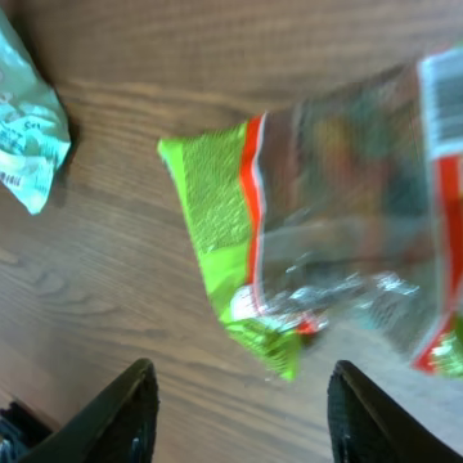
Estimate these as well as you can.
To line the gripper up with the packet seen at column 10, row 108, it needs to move six inches left.
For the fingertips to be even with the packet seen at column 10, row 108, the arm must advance eight inches.
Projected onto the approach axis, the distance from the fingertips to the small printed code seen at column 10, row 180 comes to eight inches.
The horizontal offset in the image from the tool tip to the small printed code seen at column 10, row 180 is six inches left.
